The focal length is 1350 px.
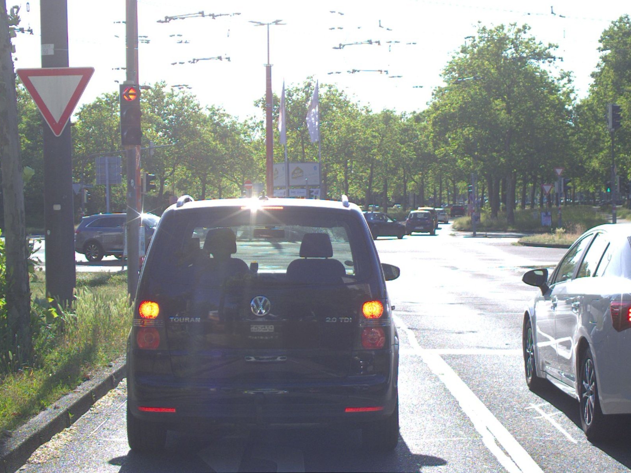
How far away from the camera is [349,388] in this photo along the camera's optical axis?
7972mm

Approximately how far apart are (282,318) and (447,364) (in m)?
6.11

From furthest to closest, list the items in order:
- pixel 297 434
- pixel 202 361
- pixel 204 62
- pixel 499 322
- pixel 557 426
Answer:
pixel 204 62, pixel 499 322, pixel 557 426, pixel 297 434, pixel 202 361

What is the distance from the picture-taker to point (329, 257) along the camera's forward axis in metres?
8.07

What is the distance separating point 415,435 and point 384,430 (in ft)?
4.87

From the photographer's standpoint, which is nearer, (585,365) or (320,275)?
(320,275)

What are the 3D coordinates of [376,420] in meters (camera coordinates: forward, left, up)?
(8.00, -0.36, -1.08)

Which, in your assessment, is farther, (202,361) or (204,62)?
(204,62)

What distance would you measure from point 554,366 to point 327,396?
3.70 metres

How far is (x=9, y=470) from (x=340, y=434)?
2043 mm

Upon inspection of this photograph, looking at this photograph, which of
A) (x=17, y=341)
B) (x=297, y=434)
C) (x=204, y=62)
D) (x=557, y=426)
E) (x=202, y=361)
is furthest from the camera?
(x=204, y=62)

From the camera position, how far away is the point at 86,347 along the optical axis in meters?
13.1

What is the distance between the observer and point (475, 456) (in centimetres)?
862

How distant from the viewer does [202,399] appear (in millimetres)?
7933

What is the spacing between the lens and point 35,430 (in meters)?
8.74

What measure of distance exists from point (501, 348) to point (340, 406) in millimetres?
7970

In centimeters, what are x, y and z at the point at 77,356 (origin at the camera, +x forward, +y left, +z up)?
(1278, 225, -113)

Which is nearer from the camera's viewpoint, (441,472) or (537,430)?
(441,472)

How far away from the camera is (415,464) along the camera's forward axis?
845cm

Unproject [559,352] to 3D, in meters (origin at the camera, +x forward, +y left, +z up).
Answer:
(10.61, -1.92, -0.90)

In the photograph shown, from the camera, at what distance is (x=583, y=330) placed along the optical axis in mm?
9516

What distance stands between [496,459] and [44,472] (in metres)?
2.77

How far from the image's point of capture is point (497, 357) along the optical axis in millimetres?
14655
